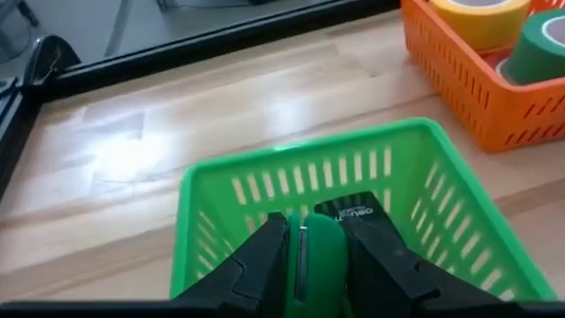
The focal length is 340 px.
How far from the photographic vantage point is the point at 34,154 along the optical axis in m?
0.274

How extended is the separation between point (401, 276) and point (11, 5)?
149.99 inches

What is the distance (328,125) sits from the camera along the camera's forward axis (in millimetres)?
245

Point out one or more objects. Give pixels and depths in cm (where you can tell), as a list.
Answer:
- yellow ring-shaped tape roll [484, 1]
- green slotted plastic basket [259, 183]: 16.0 cm

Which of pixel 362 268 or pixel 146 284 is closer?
pixel 362 268

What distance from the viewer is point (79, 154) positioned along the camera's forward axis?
10.46 inches

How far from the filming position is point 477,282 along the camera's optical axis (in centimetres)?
12.5

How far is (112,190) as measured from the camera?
0.235 metres

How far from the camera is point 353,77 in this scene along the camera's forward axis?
279 mm

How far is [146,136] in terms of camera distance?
269 millimetres

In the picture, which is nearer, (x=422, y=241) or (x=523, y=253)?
(x=523, y=253)

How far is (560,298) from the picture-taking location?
0.471ft

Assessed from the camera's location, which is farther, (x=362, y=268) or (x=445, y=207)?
(x=445, y=207)

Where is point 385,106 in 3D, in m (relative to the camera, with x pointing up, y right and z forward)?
(0.038, 0.075, 0.250)

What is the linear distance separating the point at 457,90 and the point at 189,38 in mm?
247

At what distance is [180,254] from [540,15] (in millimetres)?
240

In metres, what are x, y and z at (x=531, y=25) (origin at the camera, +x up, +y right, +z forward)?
(0.077, 0.144, 0.198)

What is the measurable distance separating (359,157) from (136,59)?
0.261 metres
